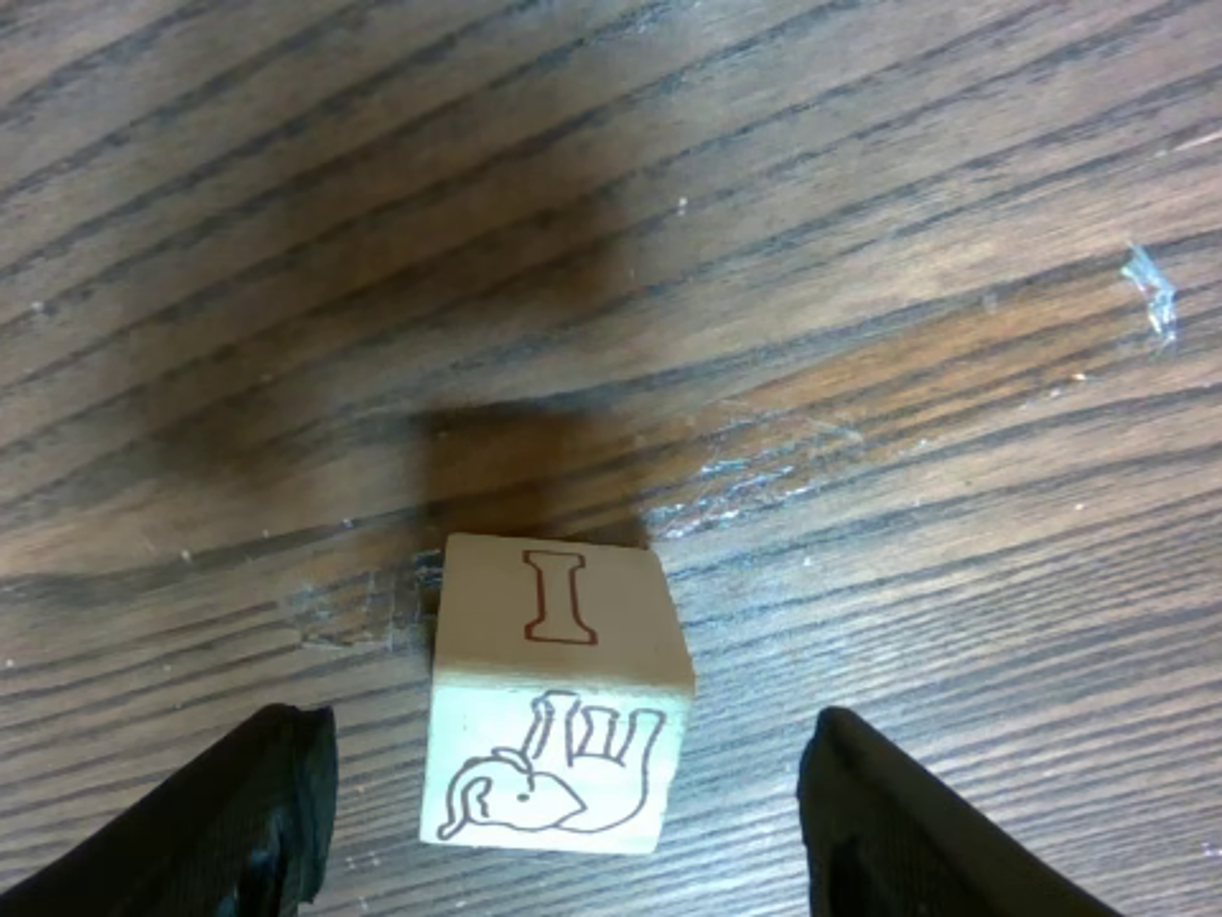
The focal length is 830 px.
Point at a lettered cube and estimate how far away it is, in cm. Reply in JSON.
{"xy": [551, 689], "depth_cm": 9.3}
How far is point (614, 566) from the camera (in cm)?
11.6
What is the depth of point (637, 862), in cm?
14.8
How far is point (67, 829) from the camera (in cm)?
14.0
